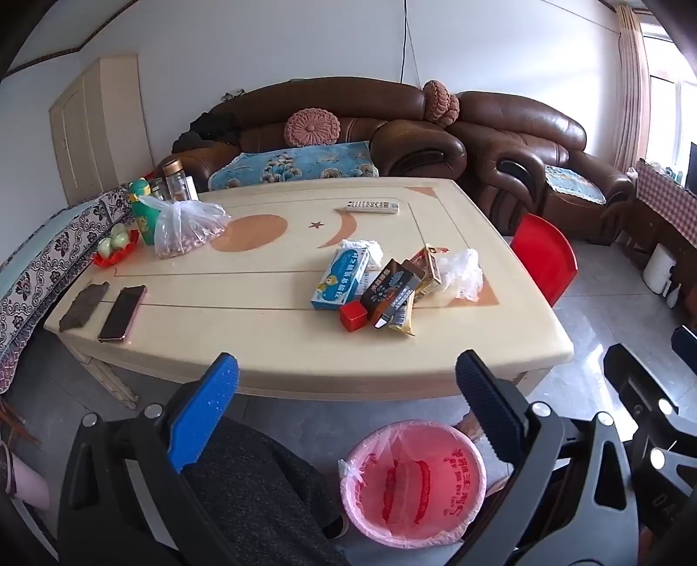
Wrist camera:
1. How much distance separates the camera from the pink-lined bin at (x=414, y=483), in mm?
It's roughly 526 millimetres from the lens.
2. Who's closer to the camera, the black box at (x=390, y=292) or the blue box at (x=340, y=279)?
The closer one is the black box.
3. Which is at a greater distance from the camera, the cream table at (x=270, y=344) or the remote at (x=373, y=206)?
the remote
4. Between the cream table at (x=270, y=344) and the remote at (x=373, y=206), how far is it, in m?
Estimated: 0.458 metres.
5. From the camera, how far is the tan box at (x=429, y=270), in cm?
It's about 39.9 centimetres away.
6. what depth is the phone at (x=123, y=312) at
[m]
Estimated at 0.399 metres.
